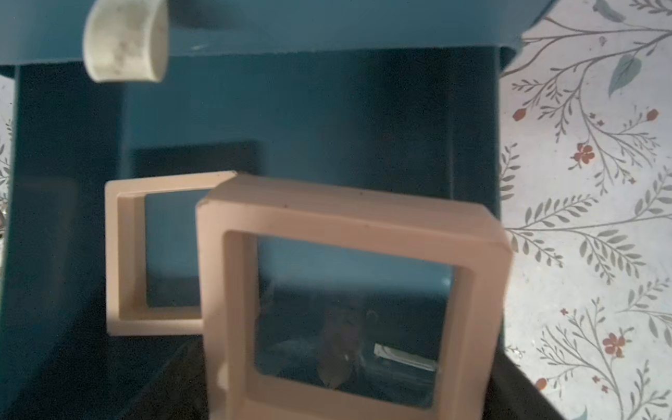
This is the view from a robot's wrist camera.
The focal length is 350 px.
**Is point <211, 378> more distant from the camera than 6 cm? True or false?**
True.

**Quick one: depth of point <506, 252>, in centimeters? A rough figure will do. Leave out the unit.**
7

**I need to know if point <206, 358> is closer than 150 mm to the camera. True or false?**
True.

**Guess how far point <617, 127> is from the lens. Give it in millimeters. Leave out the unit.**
232

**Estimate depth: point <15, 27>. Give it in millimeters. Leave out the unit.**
95

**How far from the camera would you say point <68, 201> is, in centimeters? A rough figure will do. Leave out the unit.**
16

